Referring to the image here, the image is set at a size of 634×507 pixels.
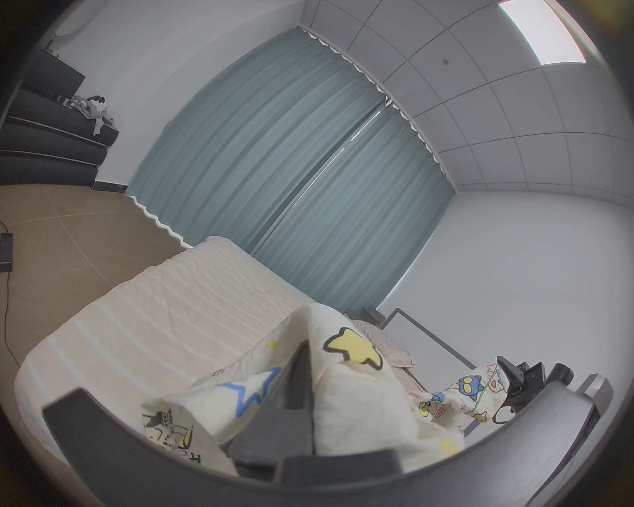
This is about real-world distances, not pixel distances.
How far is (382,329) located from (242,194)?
7.066 feet

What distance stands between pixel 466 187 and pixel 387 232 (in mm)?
1565

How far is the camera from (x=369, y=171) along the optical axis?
1.779 metres

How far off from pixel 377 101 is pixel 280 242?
2.080 metres

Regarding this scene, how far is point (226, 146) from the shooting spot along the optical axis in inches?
54.68

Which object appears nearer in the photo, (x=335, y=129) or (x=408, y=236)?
(x=335, y=129)

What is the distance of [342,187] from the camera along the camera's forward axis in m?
1.749

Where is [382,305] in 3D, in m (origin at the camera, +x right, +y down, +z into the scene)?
(0.905, 0.711, 2.197)

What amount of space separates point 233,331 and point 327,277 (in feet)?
4.900

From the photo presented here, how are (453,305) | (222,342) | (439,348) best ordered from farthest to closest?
(453,305), (439,348), (222,342)

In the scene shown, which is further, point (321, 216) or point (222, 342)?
point (321, 216)

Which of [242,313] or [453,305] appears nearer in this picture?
[242,313]

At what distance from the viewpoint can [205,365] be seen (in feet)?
1.013

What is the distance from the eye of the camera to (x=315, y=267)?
187.5cm

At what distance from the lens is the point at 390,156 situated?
1.799 meters

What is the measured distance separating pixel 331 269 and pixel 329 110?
1775 mm

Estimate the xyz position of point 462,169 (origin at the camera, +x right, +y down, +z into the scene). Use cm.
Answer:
(203.2, -116.2, 176.7)

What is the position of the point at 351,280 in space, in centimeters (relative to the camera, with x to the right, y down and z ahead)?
(42.6, 32.5, 203.4)

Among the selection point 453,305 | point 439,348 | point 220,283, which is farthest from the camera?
point 453,305

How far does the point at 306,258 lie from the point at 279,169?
94.8 centimetres

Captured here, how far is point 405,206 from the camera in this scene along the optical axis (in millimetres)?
1988

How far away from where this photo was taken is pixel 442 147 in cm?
174.1

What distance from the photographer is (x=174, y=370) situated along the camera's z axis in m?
0.238
